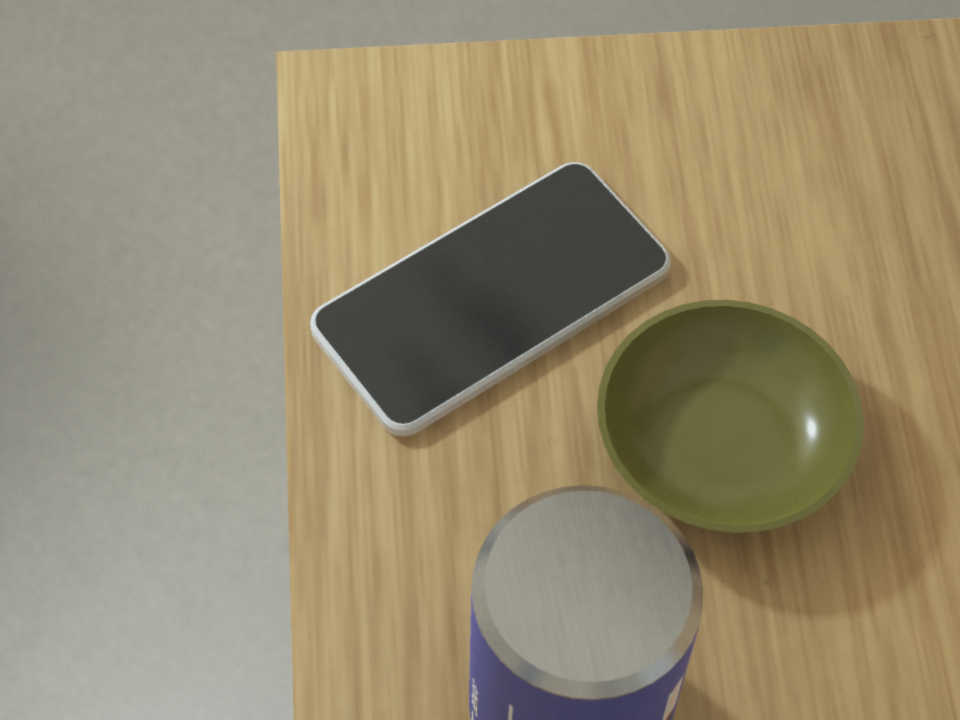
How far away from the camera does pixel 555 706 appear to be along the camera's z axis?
0.597 m

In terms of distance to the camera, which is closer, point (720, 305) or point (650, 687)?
point (650, 687)

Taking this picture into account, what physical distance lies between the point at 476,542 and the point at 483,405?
0.061 meters

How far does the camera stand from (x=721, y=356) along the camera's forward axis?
76.6cm

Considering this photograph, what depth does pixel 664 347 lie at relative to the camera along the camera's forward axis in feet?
2.494

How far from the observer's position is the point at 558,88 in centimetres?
84.5

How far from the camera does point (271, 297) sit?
181.7 cm

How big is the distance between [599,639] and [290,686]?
106.0 centimetres

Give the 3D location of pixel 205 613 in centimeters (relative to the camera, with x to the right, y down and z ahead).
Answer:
(-23.8, 22.0, 165.0)

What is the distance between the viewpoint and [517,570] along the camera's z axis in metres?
0.605

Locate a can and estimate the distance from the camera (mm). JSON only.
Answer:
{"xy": [582, 610], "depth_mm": 598}

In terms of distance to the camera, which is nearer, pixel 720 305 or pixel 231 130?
pixel 720 305

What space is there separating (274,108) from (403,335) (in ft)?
3.950

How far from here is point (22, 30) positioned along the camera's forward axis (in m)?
1.982

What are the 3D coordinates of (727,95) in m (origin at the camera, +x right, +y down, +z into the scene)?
(0.110, -0.118, 0.844)

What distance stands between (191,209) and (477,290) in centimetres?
113.1

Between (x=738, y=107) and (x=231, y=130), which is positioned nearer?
(x=738, y=107)

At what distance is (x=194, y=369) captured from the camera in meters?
1.775
